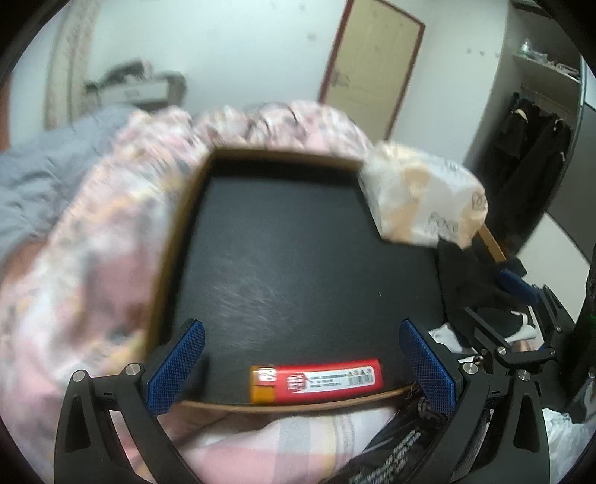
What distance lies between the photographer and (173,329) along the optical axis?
0.11m

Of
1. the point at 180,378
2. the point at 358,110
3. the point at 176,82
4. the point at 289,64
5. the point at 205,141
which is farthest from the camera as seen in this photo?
the point at 358,110

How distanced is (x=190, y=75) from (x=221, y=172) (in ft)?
6.21

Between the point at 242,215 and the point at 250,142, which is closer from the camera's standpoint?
the point at 242,215

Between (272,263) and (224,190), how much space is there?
3.44 inches

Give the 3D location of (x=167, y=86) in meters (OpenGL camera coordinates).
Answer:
(-0.884, 1.097, -1.029)

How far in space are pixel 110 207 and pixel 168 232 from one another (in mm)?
41

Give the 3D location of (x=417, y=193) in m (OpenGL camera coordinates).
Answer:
(0.101, 0.051, -0.178)

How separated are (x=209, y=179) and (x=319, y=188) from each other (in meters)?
0.11

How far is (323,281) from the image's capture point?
0.16m

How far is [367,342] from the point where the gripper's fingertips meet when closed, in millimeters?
47

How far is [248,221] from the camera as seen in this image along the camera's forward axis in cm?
17.6

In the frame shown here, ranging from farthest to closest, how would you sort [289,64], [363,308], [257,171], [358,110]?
[358,110]
[289,64]
[257,171]
[363,308]

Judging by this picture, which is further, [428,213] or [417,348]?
[428,213]

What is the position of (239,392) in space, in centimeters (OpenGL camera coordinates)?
(-3.3, -7.4, -10.2)

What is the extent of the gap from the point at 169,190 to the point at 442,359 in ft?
0.56

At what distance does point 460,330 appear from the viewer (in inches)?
4.99

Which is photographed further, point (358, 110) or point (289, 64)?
point (358, 110)

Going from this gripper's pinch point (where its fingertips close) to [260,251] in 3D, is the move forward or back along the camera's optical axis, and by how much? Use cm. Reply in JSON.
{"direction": "forward", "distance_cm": 3.0}

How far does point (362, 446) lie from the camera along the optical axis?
74mm

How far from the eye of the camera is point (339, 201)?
212 millimetres

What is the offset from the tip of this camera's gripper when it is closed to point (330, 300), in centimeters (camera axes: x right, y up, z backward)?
(2.0, 0.3, -1.7)

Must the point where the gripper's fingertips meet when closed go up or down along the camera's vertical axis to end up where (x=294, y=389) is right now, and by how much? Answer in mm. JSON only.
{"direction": "down", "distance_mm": 36}

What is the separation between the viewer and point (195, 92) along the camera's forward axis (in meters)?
1.40

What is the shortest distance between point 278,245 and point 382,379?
0.382ft

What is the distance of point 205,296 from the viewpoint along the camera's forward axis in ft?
0.43

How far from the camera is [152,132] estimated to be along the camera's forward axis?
11.33 inches
